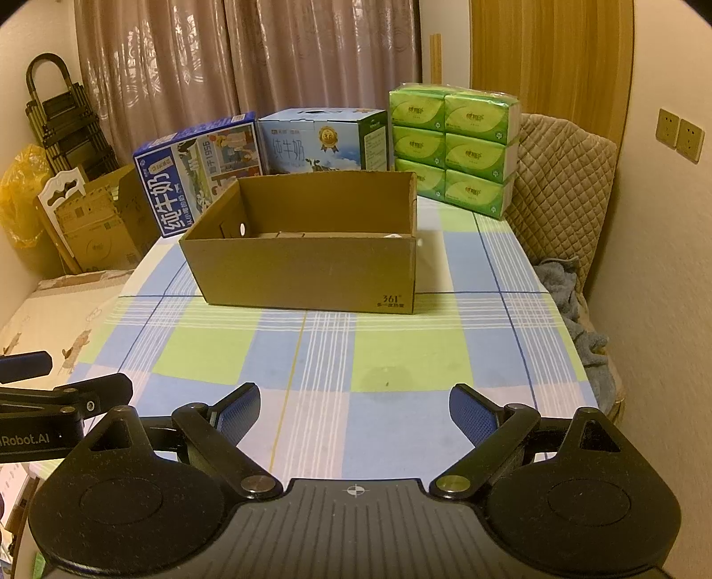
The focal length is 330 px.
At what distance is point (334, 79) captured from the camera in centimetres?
129.2

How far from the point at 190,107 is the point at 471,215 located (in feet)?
5.110

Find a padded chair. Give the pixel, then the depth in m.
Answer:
(560, 187), 0.726 m

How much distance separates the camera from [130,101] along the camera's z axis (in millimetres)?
1271

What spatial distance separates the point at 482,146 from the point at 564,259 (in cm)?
50.3

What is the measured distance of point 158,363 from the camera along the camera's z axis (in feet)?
1.409

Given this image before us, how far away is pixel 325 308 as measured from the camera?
484 millimetres

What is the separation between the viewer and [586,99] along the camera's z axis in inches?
23.37

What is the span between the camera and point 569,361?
0.376 meters

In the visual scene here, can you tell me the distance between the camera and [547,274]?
32.32 inches

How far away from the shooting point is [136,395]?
0.385m

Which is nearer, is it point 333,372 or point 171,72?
point 333,372

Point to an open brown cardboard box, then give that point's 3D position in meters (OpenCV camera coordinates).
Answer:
(307,267), at (-0.064, -0.053, 0.429)

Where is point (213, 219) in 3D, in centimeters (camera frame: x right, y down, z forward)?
(-23.9, -14.9, 50.7)

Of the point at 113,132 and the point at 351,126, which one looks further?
the point at 113,132

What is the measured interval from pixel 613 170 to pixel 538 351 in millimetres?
693

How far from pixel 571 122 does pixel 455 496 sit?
0.936 meters

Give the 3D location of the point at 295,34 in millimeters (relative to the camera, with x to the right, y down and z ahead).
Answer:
(-289, -1290, 1156)

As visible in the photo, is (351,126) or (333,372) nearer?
(333,372)
